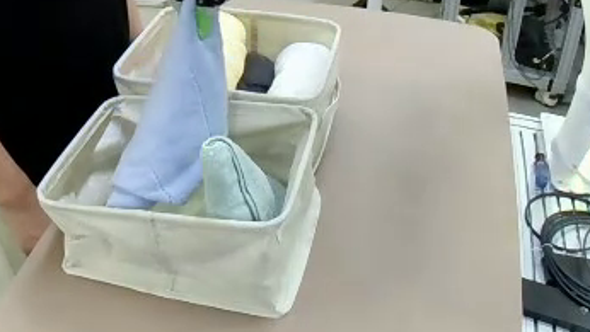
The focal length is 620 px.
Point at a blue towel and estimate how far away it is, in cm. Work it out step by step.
Location: (159, 169)
Opposite edges: (148, 209), (219, 30)
Size in pixels = √((219 − 148)² + (209 − 30)²) = 193 px
Actual size ≈ 20.5 cm
Depth = focal length × actual size ÷ size in pixels = 620 × 20.5 ÷ 193 = 65.9 cm
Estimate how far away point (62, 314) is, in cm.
68.3
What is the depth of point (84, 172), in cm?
76.6
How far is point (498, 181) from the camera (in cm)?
81.1
